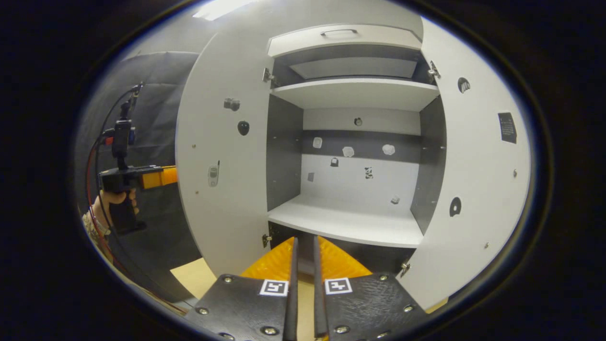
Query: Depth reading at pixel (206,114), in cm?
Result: roughly 21.9 cm
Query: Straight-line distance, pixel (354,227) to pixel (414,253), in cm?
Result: roughly 20.2 cm
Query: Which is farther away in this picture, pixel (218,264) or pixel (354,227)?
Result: pixel (354,227)
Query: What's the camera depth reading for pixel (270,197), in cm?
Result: roughly 48.8 cm
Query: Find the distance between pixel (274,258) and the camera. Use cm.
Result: roughly 9.1 cm
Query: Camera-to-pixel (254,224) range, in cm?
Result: roughly 38.4 cm
